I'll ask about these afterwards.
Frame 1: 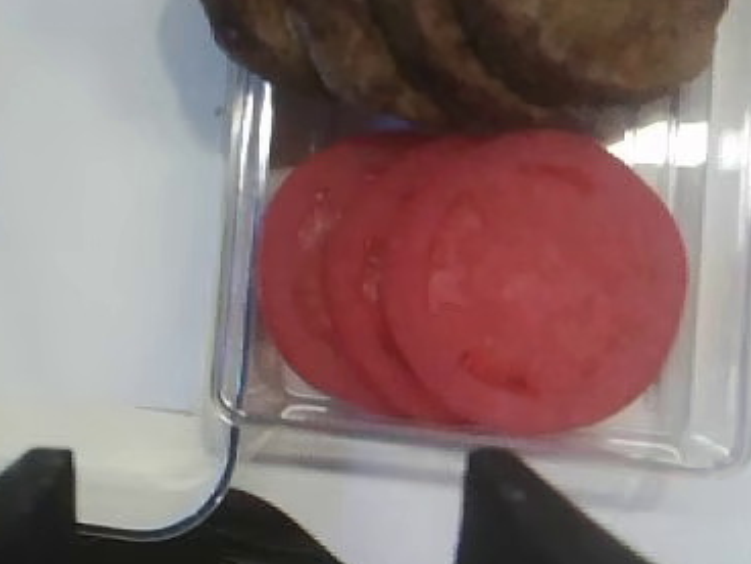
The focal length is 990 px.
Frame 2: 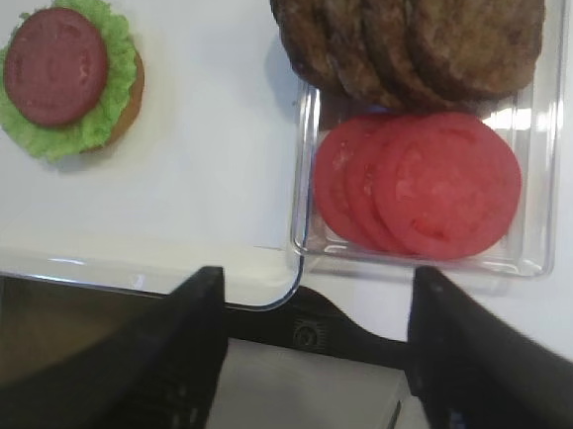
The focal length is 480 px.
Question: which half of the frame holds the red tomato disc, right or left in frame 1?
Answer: right

